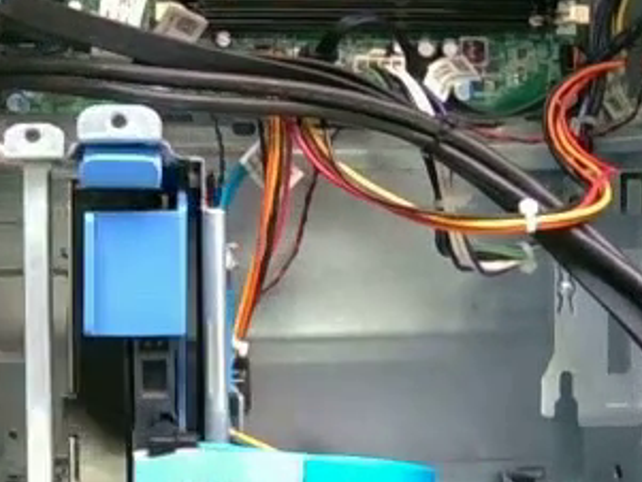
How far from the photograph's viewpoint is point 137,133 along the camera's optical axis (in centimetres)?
17.2

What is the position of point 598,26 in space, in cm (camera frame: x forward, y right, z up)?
(32.8, 10.5, 8.2)

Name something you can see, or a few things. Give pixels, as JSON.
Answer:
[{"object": "flat blue cable", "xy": [284, 476]}]

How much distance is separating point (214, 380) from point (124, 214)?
4.3cm

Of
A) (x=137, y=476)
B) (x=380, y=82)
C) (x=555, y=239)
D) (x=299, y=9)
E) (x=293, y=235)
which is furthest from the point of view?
(x=293, y=235)

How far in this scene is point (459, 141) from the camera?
0.264 metres

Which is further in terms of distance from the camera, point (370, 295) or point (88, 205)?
point (370, 295)

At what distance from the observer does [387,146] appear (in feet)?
1.115

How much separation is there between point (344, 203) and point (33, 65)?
14.2cm

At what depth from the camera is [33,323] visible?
17.6cm

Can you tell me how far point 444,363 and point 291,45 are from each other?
5.59 inches

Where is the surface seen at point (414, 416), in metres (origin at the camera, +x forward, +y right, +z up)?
(0.350, 0.037, -0.071)

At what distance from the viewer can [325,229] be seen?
0.342 m

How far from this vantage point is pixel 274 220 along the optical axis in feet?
0.882

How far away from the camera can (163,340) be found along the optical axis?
0.181 metres

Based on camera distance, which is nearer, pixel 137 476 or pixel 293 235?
pixel 137 476

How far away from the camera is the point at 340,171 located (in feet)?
0.844

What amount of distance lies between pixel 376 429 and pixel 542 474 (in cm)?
7.2
